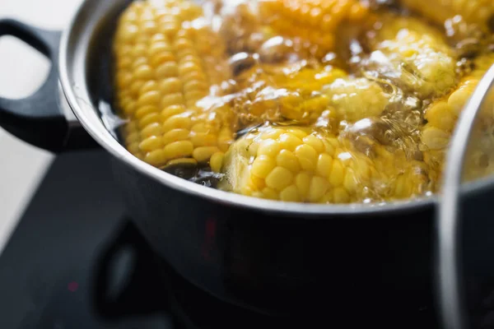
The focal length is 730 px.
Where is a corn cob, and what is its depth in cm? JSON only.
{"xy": [317, 169], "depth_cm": 33.6}
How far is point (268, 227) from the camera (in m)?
0.309
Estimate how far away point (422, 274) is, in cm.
32.8
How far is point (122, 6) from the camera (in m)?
0.441
